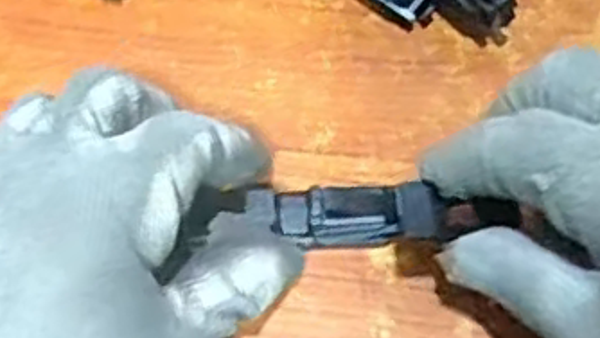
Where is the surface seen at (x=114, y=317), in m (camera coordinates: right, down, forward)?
(-0.046, 0.037, 0.258)

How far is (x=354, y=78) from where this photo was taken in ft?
1.188

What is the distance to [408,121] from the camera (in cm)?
35.4

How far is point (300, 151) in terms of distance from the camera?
35.0 cm

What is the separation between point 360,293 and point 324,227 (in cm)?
2.5

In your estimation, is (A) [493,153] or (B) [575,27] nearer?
(A) [493,153]

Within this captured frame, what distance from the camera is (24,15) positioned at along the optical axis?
1.228 feet

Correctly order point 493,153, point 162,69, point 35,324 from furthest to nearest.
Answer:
point 162,69, point 493,153, point 35,324

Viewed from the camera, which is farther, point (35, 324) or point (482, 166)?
point (482, 166)

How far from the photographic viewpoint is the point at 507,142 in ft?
0.901

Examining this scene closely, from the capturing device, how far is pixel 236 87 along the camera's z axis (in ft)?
1.182

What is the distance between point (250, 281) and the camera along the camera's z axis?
0.307 m

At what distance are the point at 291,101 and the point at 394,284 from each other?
75 mm

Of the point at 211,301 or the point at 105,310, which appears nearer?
the point at 105,310

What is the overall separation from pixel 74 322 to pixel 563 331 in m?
0.127

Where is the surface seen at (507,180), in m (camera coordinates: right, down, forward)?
(0.057, 0.003, 0.274)

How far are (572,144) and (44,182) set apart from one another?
0.137 meters

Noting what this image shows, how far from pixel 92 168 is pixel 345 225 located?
0.300 feet

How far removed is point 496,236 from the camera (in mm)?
291

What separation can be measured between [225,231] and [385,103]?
7.9 centimetres

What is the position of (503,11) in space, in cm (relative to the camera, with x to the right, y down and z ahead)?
(7.2, -5.5, 35.1)

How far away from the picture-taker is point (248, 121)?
0.355m

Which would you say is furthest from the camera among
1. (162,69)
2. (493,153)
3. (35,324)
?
(162,69)
